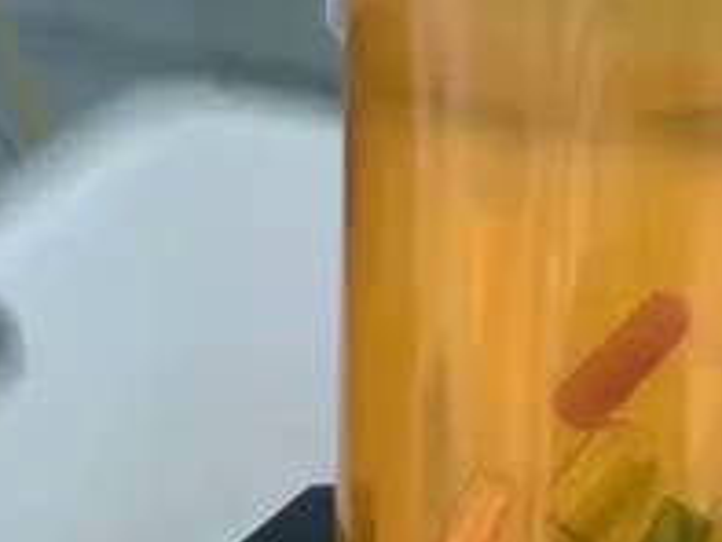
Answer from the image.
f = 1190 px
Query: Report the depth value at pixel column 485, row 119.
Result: 3in
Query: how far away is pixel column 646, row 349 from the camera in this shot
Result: 3in
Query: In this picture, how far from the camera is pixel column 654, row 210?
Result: 3in
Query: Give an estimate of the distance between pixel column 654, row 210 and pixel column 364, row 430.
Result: 1in
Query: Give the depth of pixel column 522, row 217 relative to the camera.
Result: 3in
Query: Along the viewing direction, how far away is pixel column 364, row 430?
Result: 3in
